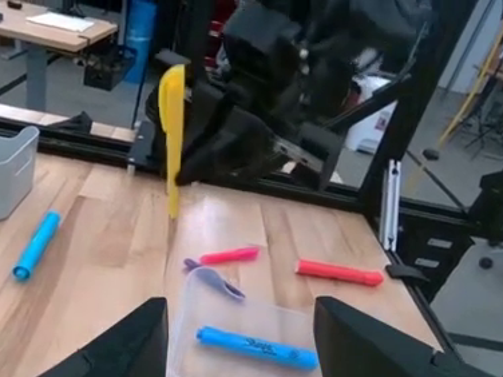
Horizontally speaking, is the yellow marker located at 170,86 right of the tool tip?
No

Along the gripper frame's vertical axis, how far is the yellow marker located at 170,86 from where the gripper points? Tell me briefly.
Estimate: 0.057 m up.

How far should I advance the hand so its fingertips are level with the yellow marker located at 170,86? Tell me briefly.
0.221 m ahead.

